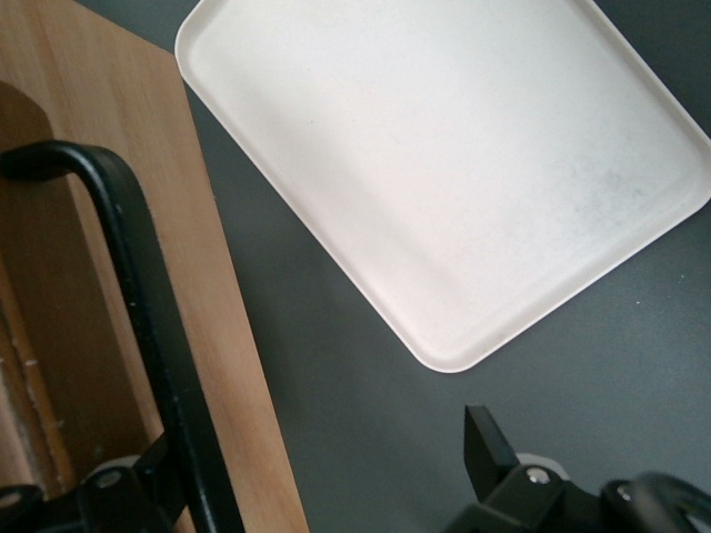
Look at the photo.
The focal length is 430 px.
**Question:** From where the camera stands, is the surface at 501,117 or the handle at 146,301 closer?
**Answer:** the handle at 146,301

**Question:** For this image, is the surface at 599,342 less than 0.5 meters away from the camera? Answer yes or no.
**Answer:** yes

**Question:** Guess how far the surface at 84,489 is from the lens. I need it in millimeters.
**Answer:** 96 millimeters

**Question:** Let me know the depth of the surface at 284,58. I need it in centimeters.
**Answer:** 35.9 centimeters

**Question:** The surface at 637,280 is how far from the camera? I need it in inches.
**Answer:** 13.1 inches

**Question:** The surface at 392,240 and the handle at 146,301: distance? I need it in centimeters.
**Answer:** 27.1 centimeters

